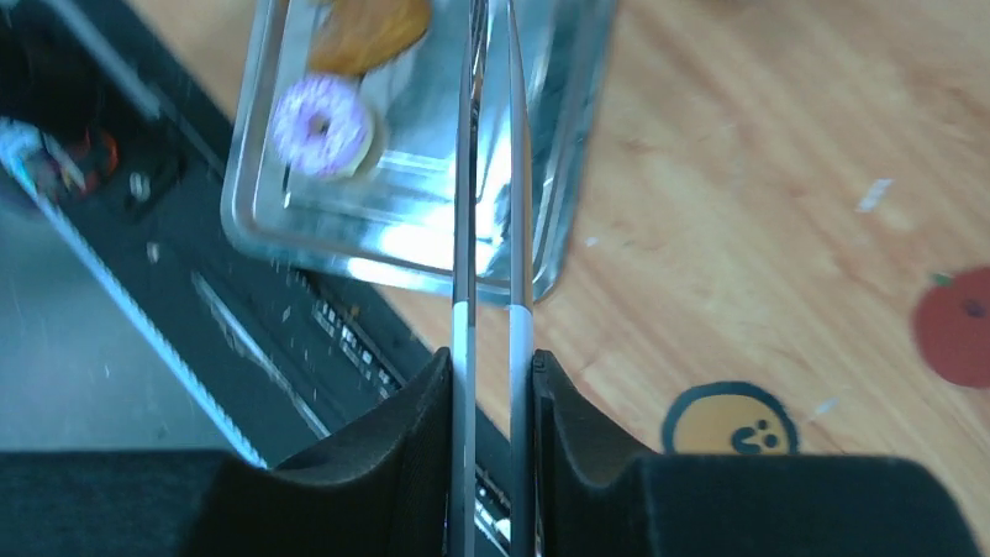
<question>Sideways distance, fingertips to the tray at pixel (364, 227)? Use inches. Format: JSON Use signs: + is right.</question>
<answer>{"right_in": -4.3}</answer>
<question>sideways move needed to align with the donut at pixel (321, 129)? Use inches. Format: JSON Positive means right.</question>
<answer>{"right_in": -5.2}</answer>
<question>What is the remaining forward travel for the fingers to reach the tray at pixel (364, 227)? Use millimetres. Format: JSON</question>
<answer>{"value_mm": 209}</answer>
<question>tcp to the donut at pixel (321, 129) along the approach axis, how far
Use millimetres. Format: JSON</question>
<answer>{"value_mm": 242}</answer>
